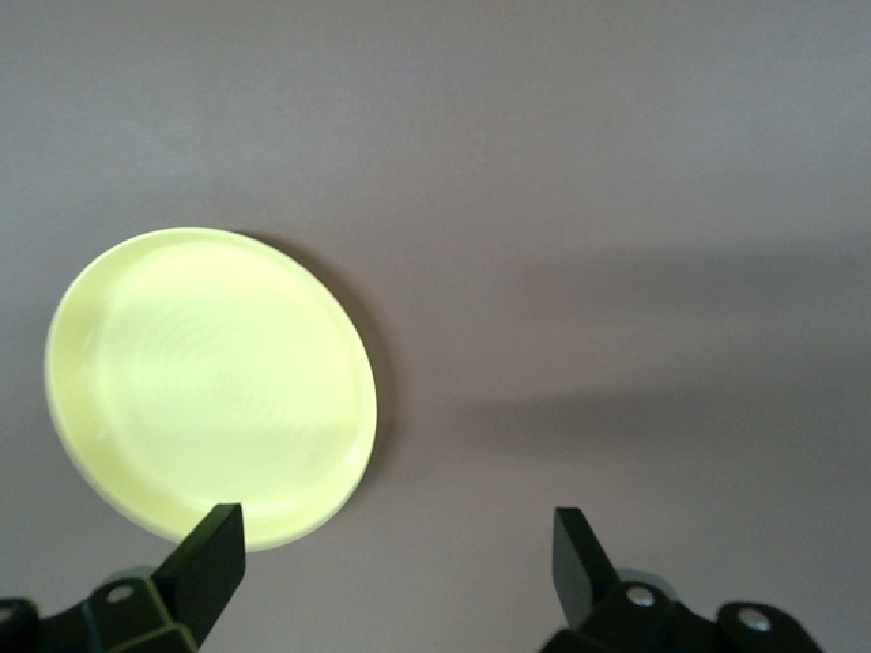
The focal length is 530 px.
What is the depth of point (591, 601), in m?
0.113
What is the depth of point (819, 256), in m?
0.261
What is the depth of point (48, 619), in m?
0.106
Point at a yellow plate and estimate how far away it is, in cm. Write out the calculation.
Position in the image: (210, 381)
Opposite edges: (45, 365), (375, 407)
Apparent size = sqrt((375 - 45)**2 + (407 - 365)**2) = 333 px
Physical size ~ 18.6 cm
Depth = focal length * physical size / apparent size = 530 * 18.6 / 333 = 29.6 cm
